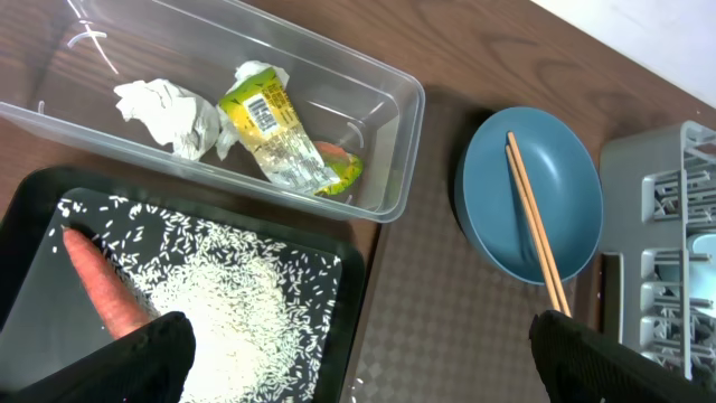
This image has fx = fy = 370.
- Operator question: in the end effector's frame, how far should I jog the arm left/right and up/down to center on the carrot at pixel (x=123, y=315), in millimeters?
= left: 182 and down: 128
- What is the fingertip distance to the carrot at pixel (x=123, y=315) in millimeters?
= 263
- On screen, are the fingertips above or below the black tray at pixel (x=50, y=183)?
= below
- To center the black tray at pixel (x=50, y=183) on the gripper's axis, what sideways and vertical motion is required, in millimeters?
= left: 251 and down: 42
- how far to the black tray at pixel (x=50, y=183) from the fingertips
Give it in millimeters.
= 323
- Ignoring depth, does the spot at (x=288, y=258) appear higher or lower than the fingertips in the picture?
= higher
